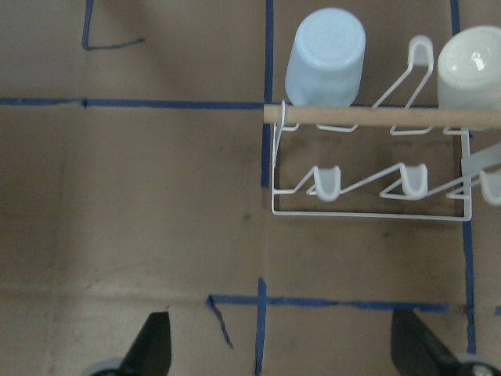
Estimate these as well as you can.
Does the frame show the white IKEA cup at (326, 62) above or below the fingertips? above
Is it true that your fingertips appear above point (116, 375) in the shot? yes
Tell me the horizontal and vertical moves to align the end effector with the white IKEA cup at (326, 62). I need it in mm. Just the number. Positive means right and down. +49, -145
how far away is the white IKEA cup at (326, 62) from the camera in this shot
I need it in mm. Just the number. 303
